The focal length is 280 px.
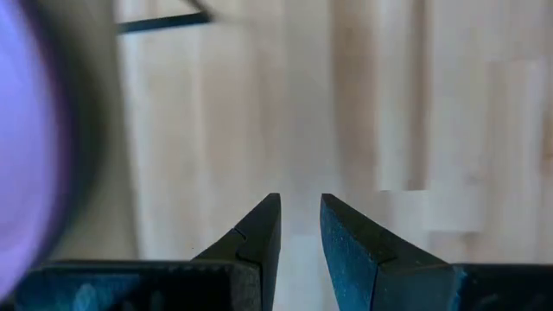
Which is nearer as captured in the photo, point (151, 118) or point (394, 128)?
point (394, 128)

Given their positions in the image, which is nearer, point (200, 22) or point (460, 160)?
point (460, 160)

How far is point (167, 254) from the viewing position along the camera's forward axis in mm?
325

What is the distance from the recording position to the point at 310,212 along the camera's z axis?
286 millimetres

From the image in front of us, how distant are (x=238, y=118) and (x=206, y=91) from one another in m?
0.04

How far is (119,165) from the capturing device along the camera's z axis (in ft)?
1.06

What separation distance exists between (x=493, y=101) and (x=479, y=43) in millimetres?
52

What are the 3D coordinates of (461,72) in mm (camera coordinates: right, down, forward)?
(163, -75, 246)

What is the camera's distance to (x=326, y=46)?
26.5 cm

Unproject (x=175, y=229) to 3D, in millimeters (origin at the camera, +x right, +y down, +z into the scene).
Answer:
(-117, 82, 319)

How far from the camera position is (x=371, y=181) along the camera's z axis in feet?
0.89

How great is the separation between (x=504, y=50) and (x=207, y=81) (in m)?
0.27

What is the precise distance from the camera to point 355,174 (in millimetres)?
274

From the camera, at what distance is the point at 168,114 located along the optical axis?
30.4cm

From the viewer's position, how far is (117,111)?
0.32 m

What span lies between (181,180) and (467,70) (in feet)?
0.98

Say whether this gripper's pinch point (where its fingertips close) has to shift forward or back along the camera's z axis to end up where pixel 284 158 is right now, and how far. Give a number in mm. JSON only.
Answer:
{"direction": "forward", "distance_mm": 176}

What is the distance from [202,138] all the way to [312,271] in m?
0.18

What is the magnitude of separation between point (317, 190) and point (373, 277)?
0.22 meters

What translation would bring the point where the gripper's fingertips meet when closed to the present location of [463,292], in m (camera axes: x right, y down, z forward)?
(0.014, -0.001, -0.073)

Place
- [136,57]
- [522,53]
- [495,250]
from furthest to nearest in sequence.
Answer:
[136,57]
[495,250]
[522,53]

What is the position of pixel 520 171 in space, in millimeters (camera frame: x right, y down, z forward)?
(215, 12, 246)

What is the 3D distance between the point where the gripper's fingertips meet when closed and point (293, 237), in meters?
0.19

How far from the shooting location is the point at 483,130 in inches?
9.74

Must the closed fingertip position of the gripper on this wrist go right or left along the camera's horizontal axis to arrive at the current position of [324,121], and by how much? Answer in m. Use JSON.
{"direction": "right", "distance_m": 0.035}

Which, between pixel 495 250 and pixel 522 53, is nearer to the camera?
pixel 522 53

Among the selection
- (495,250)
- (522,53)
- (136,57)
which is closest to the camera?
(522,53)
